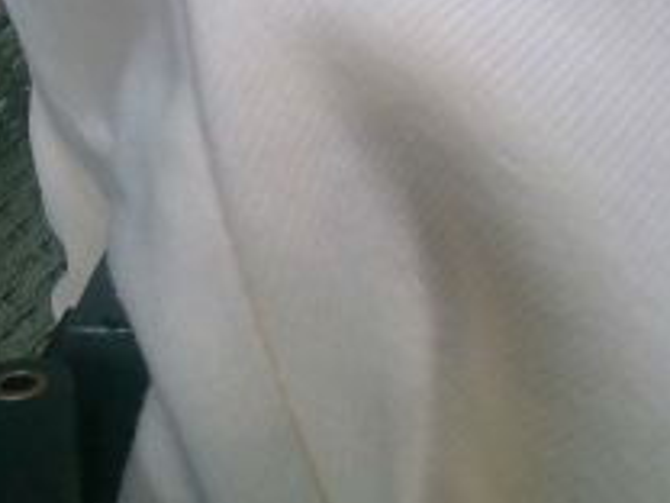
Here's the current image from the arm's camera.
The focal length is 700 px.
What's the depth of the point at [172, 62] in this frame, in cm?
Somewhere near 6.2 centimeters.
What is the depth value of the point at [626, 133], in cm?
The camera is 5.8 centimeters from the point at [626, 133].
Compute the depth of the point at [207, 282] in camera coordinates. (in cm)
It's 6.0 centimeters away.
